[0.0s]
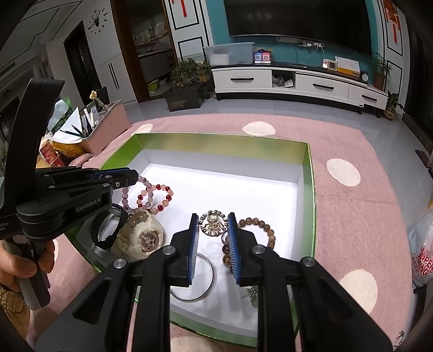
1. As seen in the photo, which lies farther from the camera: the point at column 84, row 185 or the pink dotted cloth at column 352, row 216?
The pink dotted cloth at column 352, row 216.
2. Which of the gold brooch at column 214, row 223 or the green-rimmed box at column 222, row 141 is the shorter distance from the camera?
The gold brooch.
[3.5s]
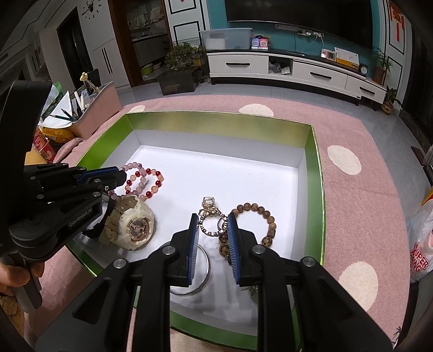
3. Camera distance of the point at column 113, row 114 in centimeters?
About 43.2 cm.
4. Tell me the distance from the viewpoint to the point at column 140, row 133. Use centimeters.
About 26.5 cm.
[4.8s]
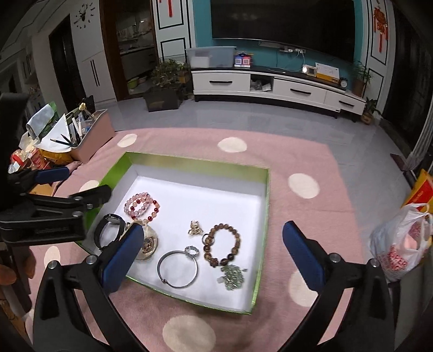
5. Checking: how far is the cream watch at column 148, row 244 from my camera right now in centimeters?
About 22.6 cm.
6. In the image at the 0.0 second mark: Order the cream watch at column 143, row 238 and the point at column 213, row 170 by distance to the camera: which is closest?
The cream watch at column 143, row 238.
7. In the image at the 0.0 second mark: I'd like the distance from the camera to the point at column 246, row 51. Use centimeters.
About 125.7 cm.
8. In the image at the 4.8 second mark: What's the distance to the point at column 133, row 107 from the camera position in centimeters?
About 189.3 cm.
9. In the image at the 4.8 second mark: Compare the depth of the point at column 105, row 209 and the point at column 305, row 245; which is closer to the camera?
The point at column 305, row 245.
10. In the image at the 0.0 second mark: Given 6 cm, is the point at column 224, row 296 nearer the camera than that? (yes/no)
No.
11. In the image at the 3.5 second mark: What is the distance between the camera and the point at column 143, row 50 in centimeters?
About 218.5 cm.
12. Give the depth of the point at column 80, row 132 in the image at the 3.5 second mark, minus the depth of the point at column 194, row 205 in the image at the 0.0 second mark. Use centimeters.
11.7 cm.
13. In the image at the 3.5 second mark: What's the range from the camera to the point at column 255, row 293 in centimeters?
About 12.1 cm.
